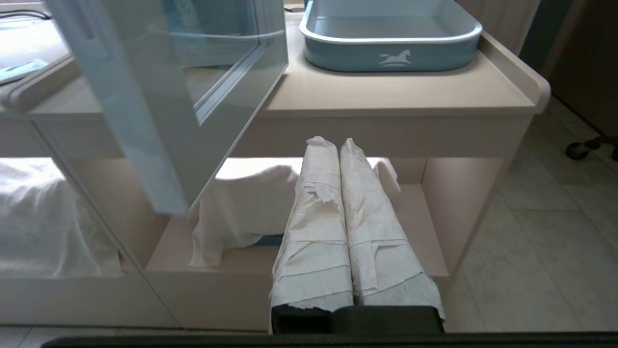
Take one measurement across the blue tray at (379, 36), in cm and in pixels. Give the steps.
True size ≈ 31.5 cm
Edges: (303, 36), (480, 36)
Apparent size = 480 - 303 = 177 px
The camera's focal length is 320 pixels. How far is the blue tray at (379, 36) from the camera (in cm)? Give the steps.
Depth = focal length · true size / apparent size = 320 · 31.5 / 177 = 56.9 cm
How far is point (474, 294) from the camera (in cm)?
118.8
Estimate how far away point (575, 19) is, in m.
1.951
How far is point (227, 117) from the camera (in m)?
0.364
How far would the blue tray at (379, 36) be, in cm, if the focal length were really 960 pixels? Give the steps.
Depth = focal length · true size / apparent size = 960 · 31.5 / 177 = 170.8 cm
